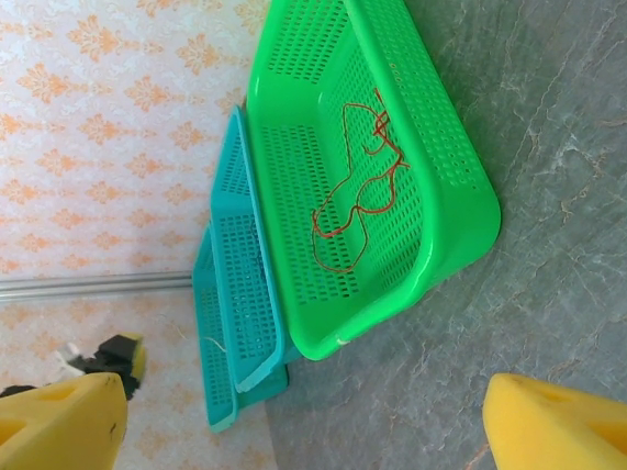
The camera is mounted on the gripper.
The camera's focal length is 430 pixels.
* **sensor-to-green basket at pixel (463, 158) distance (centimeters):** 31.1
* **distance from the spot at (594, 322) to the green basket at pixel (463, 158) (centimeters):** 13.3
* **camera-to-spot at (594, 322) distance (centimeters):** 26.0
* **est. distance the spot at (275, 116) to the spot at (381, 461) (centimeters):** 43.4
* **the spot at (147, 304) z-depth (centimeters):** 93.9
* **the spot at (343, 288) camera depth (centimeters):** 47.4
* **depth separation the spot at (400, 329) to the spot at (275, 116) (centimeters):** 12.5
